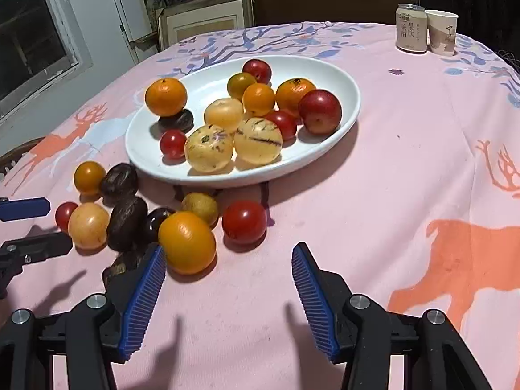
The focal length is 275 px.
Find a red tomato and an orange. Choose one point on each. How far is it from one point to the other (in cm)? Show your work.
Red tomato: pixel (244, 221), depth ≈ 17.6 cm
Orange: pixel (187, 243), depth ≈ 16.3 cm
Gap across the image ≈ 3.7 cm
Depth gap = 17.6 − 16.3 = 1.3 cm
Total distance = √(gap across the image² + depth gap²) = √(3.7² + 1.3²) = 3.9 cm
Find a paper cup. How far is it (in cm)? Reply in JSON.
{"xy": [443, 32], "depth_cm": 33.9}
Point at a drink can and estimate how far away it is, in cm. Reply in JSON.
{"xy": [412, 28], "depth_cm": 36.3}
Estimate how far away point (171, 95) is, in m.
0.28
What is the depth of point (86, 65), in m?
1.29
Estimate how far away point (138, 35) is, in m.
1.50
